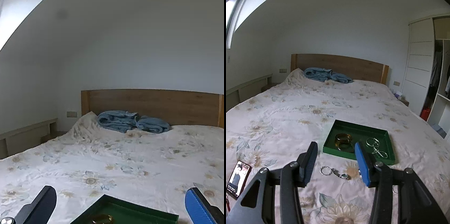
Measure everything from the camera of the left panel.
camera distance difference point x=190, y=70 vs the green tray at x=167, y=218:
1.36 m
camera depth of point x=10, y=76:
1.54 m
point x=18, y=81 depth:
1.66 m
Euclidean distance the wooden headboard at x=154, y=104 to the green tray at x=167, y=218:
1.55 m
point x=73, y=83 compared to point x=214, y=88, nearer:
point x=214, y=88
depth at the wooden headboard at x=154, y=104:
1.90 m
